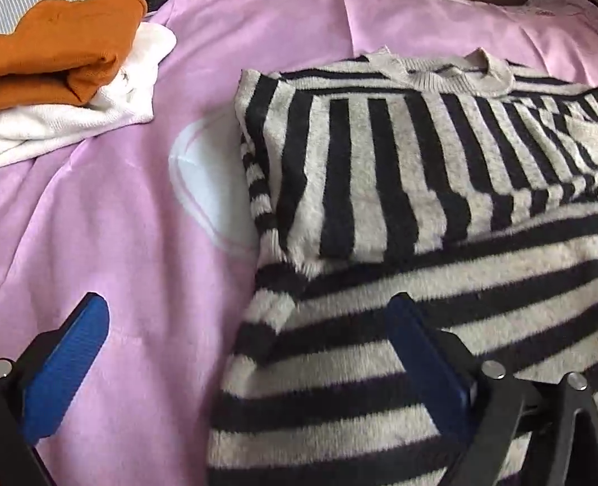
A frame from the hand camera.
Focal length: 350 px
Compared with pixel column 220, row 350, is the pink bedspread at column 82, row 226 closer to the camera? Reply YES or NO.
NO.
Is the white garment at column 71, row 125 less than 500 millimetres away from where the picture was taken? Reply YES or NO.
YES.
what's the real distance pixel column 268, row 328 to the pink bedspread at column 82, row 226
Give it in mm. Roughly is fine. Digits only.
132
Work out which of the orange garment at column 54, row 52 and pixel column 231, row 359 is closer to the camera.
pixel column 231, row 359
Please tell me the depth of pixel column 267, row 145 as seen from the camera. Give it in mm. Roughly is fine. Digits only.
191
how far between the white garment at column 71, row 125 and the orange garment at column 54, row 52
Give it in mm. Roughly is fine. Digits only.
63
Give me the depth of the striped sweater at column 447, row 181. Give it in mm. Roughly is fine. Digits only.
167
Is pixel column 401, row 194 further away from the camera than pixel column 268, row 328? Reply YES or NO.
YES.
